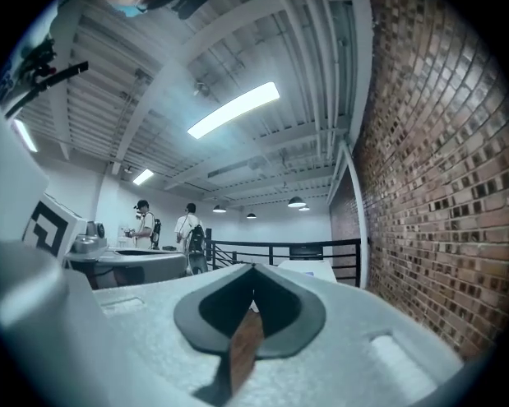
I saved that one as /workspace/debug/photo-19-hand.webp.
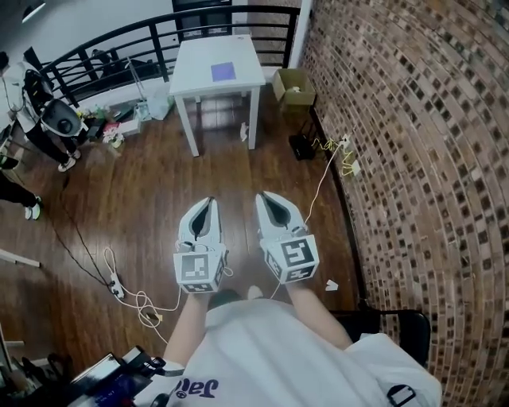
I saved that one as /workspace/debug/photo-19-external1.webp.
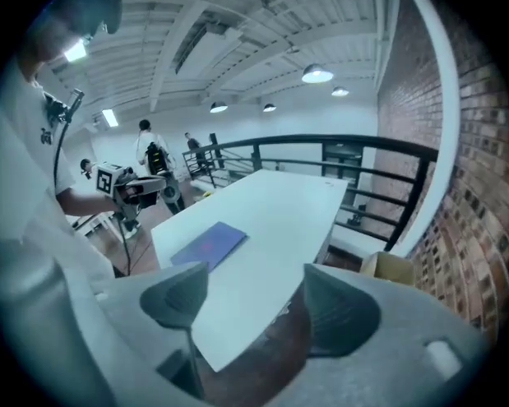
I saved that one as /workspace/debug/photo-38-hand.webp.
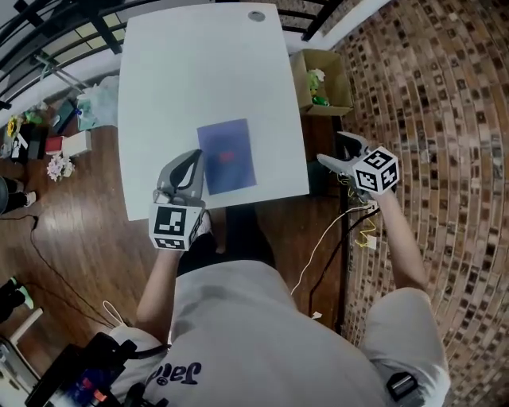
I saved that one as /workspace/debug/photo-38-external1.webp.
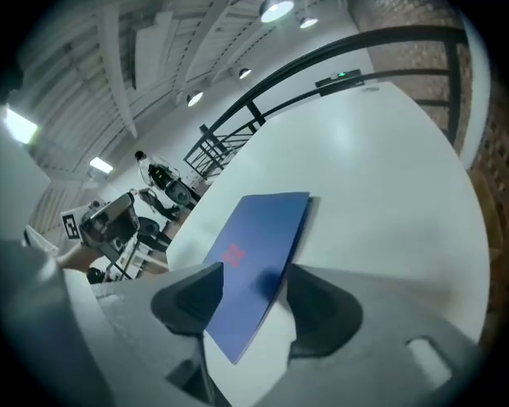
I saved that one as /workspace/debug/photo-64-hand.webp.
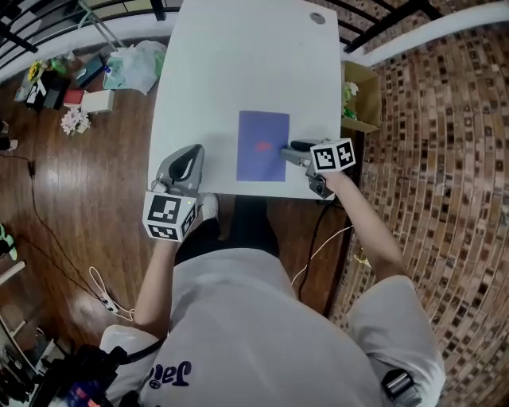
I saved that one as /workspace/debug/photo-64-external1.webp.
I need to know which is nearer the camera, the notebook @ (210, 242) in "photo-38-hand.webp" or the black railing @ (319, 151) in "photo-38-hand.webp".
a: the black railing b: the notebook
b
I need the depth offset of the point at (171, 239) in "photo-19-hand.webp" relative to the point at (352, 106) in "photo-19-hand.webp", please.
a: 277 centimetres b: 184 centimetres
a
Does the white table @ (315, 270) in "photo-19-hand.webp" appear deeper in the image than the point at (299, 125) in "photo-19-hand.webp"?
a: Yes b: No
b
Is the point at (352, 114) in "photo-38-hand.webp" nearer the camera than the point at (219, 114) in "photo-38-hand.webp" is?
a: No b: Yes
b
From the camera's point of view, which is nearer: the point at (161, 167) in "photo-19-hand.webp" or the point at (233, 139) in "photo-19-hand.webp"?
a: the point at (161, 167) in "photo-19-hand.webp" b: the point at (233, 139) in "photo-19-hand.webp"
b
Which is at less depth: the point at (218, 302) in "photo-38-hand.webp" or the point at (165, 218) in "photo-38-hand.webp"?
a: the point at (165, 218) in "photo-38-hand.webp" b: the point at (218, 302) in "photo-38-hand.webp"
b
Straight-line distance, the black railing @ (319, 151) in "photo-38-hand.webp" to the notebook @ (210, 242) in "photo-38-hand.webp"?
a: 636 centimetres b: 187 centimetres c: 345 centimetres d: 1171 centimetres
a
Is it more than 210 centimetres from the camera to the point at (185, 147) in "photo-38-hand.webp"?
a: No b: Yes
b
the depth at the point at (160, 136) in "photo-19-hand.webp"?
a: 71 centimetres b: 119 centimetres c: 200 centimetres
c
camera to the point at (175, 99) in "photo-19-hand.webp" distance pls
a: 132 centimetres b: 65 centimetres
a
